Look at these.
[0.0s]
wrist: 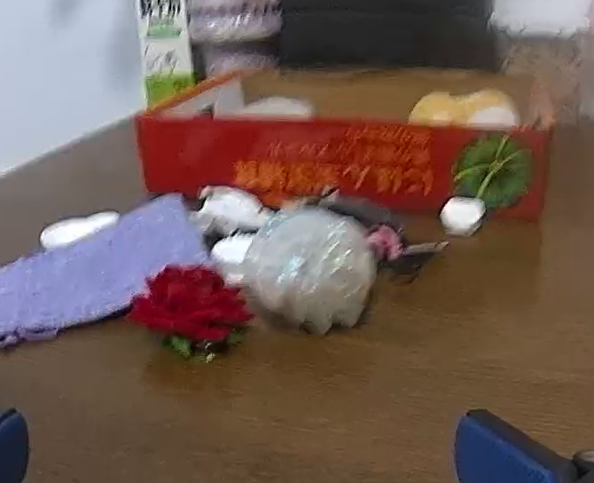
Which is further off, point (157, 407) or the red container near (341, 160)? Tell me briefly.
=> The red container near (341, 160) is farther.
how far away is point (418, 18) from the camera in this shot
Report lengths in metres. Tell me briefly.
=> I'd estimate 0.724 m.
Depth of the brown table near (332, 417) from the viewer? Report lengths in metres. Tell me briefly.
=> 0.282 m, roughly.
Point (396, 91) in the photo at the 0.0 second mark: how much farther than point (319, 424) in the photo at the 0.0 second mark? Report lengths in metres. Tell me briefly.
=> About 0.403 m further away.
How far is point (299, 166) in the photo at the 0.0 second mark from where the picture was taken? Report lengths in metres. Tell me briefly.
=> That's 0.502 m.
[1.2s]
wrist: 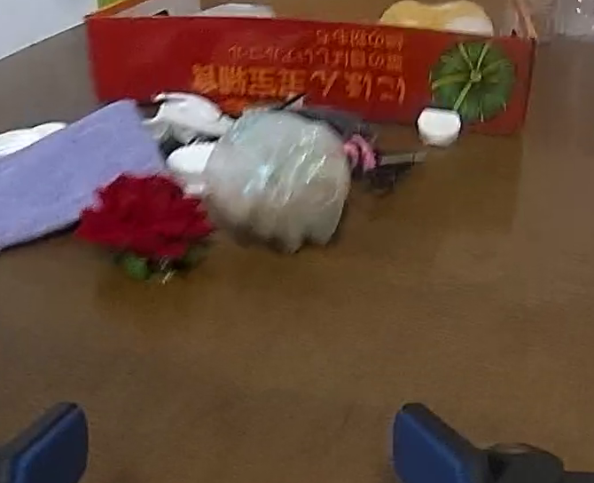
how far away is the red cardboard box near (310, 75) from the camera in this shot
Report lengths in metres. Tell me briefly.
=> 0.450 m.
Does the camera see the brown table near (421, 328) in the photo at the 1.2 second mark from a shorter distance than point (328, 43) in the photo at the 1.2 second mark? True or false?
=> True
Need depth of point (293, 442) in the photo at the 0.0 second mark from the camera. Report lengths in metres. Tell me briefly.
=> About 0.267 m from the camera.
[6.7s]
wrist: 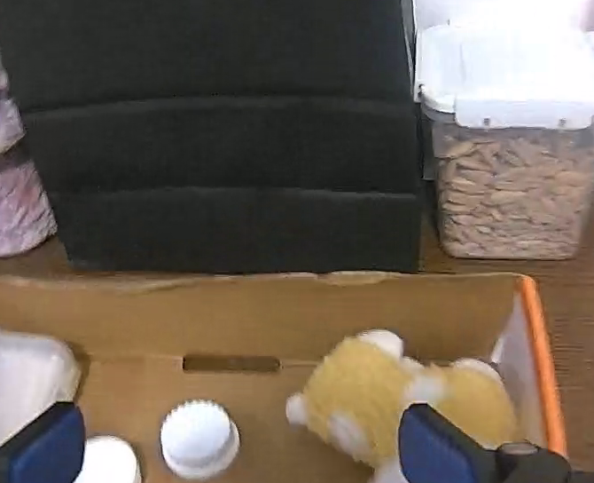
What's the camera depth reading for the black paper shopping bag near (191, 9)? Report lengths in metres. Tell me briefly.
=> 0.340 m from the camera.
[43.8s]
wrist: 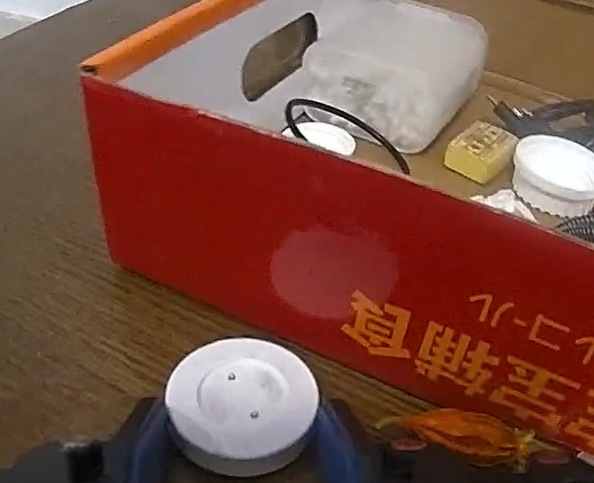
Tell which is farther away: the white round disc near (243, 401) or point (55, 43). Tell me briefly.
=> Point (55, 43) is the more distant one.
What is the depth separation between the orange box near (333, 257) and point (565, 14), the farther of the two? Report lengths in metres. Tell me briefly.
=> Point (565, 14) is 0.143 m farther back.
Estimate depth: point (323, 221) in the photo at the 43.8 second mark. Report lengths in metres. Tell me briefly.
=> 0.156 m, roughly.
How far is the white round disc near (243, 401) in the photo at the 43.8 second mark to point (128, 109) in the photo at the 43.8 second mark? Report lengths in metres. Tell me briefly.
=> 0.080 m
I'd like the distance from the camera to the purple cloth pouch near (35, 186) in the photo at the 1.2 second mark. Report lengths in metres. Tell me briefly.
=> 0.343 m, roughly.
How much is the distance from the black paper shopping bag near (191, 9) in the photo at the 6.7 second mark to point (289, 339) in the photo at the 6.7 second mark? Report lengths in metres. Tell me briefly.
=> It comes to 0.189 m.
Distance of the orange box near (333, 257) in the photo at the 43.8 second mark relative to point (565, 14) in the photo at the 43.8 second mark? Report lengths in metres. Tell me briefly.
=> Close to 0.228 m.
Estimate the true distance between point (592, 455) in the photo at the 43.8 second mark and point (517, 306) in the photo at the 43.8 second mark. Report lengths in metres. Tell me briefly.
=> Looks like 0.053 m.
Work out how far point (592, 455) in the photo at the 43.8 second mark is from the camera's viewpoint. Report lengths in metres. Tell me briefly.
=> 0.157 m.
